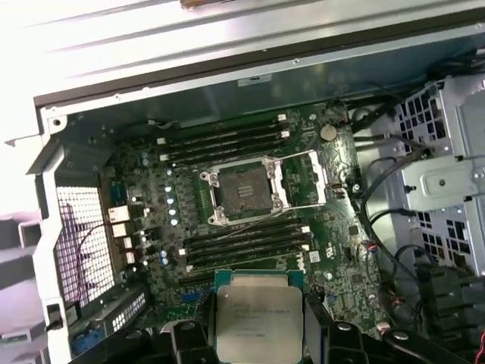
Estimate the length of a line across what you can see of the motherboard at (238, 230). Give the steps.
Real size ≈ 27.2 cm
Edge pixels: (138, 242), (356, 218)
Apparent size = √((356 - 138)² + (242 - 218)²) = 219 px
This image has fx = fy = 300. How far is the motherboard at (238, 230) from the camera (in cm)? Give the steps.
Depth = focal length · real size / apparent size = 300 · 27.2 / 219 = 37.3 cm
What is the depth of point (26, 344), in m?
0.386
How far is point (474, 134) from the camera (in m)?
0.287
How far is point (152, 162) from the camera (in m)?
0.376
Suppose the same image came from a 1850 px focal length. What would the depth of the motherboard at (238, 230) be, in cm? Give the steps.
Depth = focal length · real size / apparent size = 1850 · 27.2 / 219 = 229.8 cm
